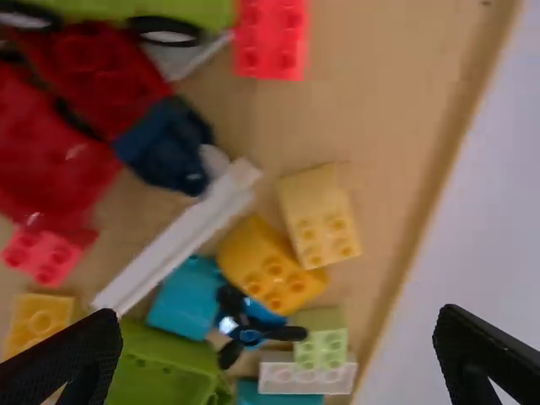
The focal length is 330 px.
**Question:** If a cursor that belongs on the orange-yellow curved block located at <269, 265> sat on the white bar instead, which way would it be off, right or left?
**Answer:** left

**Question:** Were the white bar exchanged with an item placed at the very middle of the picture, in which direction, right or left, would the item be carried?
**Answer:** left

